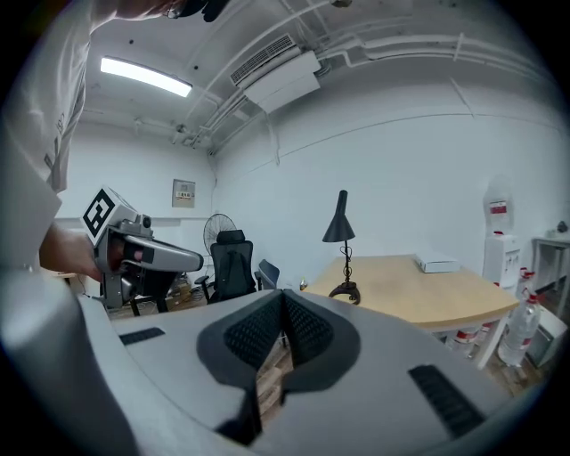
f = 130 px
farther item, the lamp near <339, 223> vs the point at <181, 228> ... The point at <181, 228>
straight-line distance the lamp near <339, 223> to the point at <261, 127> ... 2.3 metres
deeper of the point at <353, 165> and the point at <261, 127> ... The point at <261, 127>
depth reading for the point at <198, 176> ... 2.5 metres
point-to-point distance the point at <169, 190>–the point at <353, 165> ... 3.0 metres
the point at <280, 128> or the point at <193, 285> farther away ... The point at <193, 285>
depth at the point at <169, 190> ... 2.0 metres
